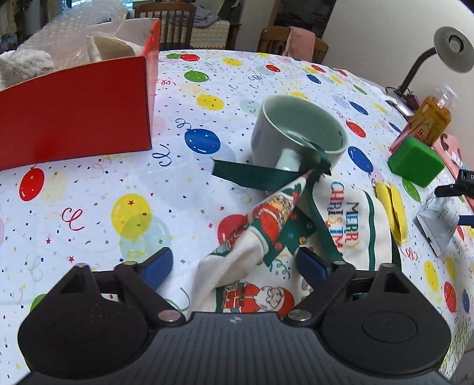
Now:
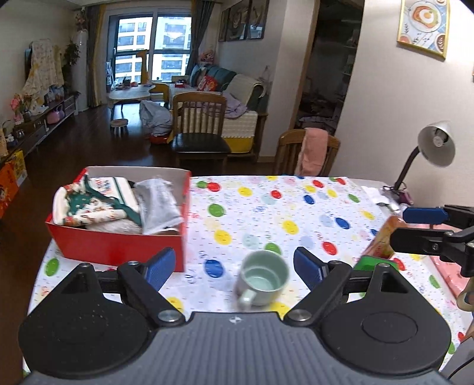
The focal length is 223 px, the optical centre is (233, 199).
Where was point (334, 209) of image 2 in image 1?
[345, 93]
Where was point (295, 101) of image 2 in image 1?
[272, 12]
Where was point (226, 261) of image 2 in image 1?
[220, 130]
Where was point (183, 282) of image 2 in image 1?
[150, 166]
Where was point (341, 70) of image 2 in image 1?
out of view
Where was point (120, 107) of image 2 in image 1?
hidden
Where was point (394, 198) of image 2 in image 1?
[401, 101]
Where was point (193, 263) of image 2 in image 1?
[165, 135]
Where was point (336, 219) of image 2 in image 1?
[351, 103]
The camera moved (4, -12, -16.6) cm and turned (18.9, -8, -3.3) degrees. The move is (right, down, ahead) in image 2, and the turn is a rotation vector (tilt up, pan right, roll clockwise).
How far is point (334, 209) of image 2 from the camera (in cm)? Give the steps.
Same point in image 1: (345, 93)
Lens distortion: too large to triangulate
Estimated depth ≈ 63.0 cm
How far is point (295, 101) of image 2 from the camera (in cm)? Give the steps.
Same point in image 1: (272, 12)
Lens distortion: too large to triangulate
Estimated depth ≈ 203.0 cm
